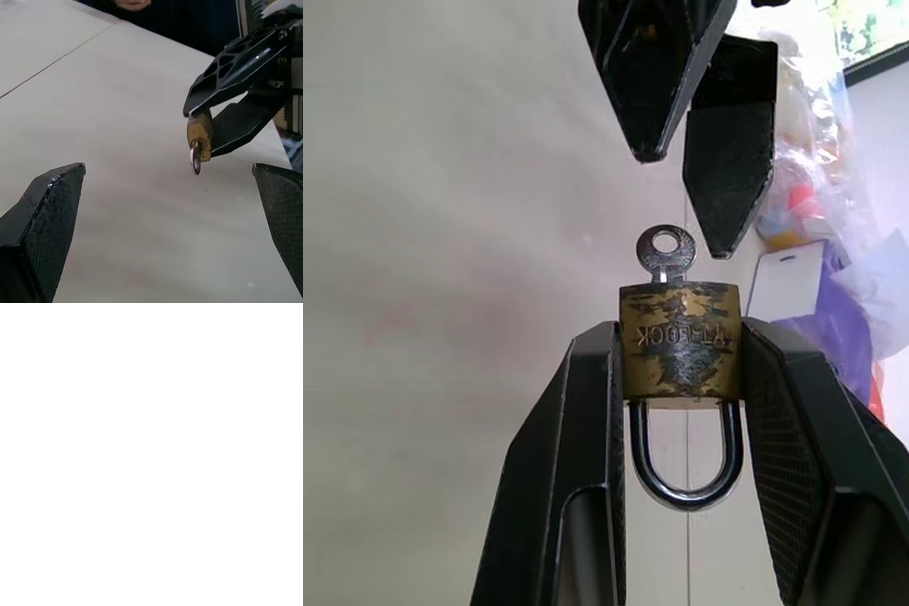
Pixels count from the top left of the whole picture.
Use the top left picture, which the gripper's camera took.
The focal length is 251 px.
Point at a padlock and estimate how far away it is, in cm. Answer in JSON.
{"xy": [199, 131], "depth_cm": 11.5}
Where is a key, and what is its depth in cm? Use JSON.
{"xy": [195, 157], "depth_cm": 11.8}
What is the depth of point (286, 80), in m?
0.138
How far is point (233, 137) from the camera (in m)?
0.132
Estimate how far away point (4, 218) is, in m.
0.063
